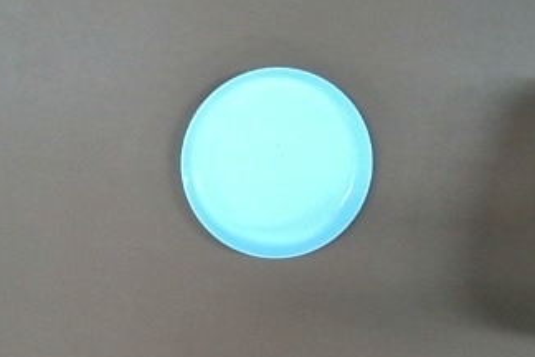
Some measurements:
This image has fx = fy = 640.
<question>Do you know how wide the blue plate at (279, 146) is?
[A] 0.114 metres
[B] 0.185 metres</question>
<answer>B</answer>
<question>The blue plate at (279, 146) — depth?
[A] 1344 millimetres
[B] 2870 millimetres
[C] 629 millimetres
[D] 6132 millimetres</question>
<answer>C</answer>
